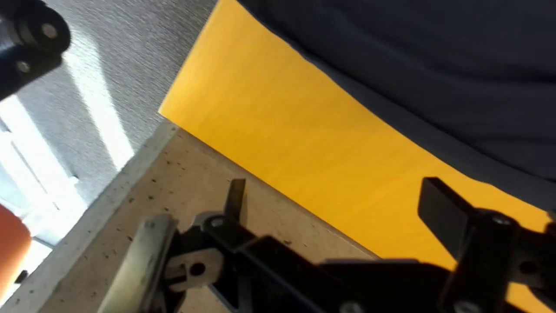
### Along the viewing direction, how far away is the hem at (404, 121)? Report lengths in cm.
About 29.5 cm

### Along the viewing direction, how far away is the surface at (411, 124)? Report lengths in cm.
About 29.5 cm

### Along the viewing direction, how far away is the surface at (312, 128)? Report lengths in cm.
About 33.8 cm

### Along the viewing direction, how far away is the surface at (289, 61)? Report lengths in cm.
About 29.6 cm

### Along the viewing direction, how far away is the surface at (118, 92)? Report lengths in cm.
About 130.9 cm

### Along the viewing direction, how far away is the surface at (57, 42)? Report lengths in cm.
About 22.1 cm

